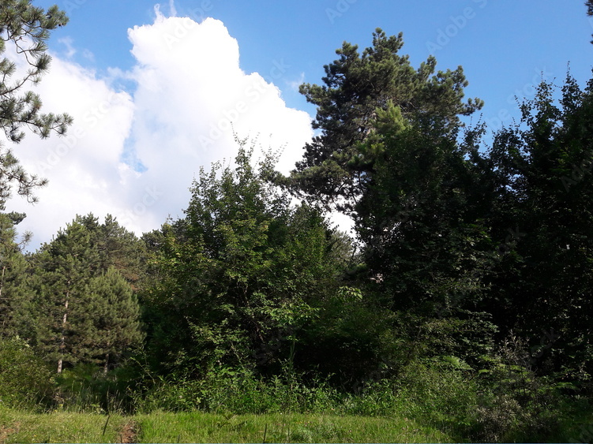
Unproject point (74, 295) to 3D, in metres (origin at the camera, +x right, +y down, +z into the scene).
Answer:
(-18.46, 6.10, 32.60)

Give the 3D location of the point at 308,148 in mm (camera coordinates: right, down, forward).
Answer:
(690, -4298, 23123)

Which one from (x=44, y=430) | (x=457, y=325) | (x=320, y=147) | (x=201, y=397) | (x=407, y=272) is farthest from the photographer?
(x=320, y=147)

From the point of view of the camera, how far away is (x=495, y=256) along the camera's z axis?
12.2 meters

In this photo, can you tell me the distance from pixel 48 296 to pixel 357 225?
1111 inches

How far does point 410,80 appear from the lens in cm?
2156

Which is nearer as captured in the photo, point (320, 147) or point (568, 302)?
point (568, 302)

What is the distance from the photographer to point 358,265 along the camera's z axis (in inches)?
589

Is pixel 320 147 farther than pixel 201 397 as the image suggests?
Yes

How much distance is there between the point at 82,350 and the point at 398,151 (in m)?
28.4

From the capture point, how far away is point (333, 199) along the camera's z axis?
20786 mm

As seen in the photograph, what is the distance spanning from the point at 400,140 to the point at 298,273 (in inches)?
272

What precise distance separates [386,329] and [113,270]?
94.7ft

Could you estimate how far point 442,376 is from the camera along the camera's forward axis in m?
9.48

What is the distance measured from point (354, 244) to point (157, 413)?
34.8ft

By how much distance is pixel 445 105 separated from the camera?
20.3 meters

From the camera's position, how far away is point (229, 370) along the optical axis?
10122 mm

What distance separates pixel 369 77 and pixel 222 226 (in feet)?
44.1

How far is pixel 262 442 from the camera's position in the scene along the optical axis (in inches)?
222

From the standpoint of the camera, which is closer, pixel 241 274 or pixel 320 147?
pixel 241 274

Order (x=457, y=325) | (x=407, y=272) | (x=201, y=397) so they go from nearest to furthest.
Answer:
1. (x=201, y=397)
2. (x=457, y=325)
3. (x=407, y=272)

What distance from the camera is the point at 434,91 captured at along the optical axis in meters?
20.3

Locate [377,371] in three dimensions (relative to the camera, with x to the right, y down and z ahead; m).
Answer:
(2.11, 3.93, 10.40)
